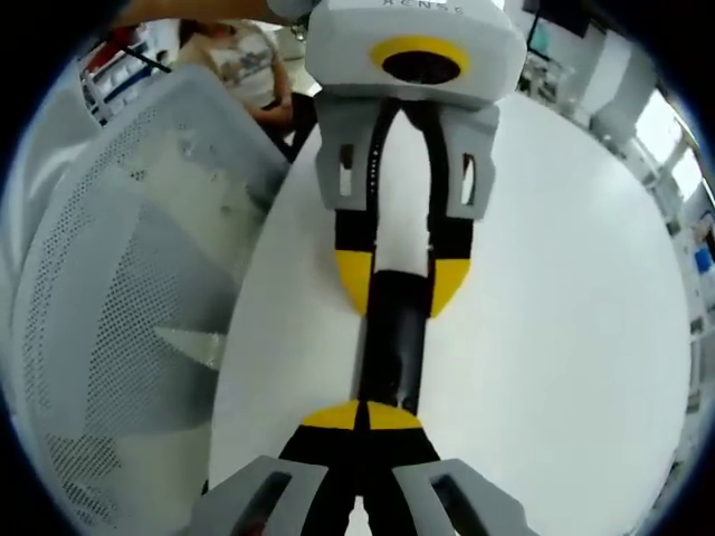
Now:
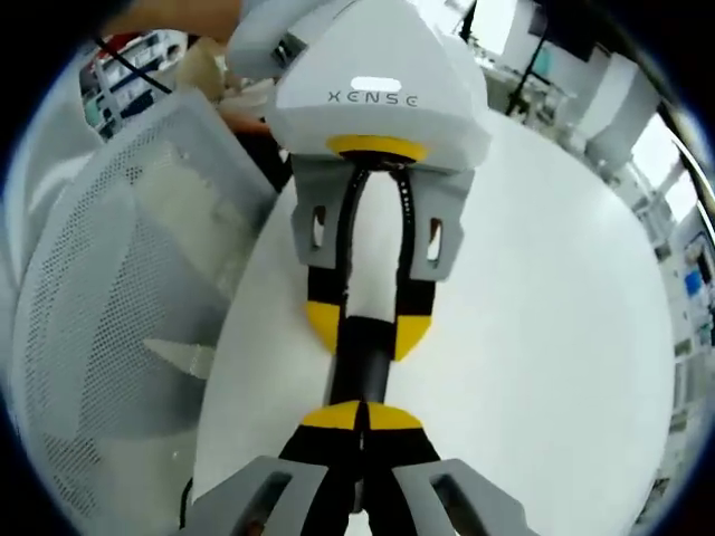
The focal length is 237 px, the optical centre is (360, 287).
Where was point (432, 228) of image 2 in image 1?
[465, 163]
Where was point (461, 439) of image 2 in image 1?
[504, 407]
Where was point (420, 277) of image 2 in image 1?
[457, 215]
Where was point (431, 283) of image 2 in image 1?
[469, 221]
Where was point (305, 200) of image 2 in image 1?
[331, 138]
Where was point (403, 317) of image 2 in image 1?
[441, 262]
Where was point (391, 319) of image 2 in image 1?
[424, 272]
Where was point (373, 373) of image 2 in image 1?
[407, 337]
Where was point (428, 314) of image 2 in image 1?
[466, 257]
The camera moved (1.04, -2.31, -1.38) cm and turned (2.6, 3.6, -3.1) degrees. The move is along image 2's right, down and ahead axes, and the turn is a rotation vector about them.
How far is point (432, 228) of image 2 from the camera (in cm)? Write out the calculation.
In image 1: (465, 163)
Lens distortion: too large to triangulate
Depth ≈ 12.1 cm
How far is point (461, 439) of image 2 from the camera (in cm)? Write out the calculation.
In image 1: (504, 407)
Lens distortion: too large to triangulate
Depth ≈ 14.8 cm
